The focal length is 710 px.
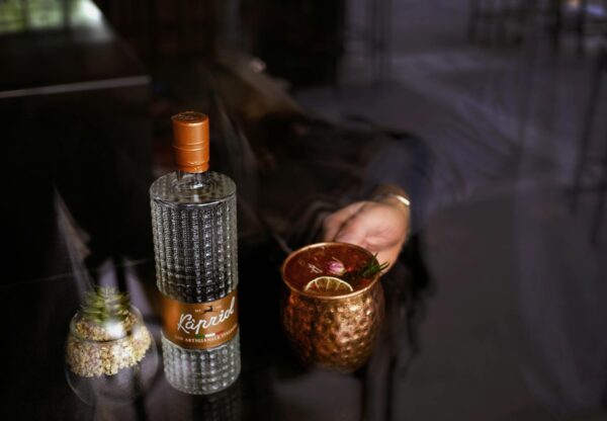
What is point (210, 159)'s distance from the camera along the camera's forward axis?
69 centimetres

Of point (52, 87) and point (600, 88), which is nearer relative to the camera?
point (52, 87)

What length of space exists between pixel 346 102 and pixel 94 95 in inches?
94.5

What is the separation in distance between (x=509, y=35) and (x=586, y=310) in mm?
2707

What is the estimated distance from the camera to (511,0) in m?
4.61

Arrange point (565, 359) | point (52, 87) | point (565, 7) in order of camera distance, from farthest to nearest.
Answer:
point (565, 7) → point (565, 359) → point (52, 87)

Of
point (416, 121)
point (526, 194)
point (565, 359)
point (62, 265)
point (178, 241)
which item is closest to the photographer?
point (178, 241)

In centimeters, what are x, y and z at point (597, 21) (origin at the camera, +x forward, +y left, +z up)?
(323, -133, 85)

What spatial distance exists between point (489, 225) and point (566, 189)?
1.34 feet

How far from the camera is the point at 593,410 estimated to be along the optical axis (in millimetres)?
1225

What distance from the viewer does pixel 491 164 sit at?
2717mm

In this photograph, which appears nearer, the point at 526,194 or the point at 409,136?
the point at 409,136

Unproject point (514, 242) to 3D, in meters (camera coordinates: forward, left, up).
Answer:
(2.25, -0.66, -0.10)

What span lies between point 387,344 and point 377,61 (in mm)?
3214

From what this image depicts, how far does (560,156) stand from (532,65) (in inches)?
47.4

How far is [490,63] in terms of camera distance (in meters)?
3.86

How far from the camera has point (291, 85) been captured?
310 cm

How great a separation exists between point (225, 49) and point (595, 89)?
1932 millimetres

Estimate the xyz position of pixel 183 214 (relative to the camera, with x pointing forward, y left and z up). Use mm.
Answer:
(592, 99, -3)

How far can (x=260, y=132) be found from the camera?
43.1 inches

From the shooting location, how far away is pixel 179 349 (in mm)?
638

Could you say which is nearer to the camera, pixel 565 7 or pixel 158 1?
pixel 158 1

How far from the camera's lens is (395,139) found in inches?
48.1
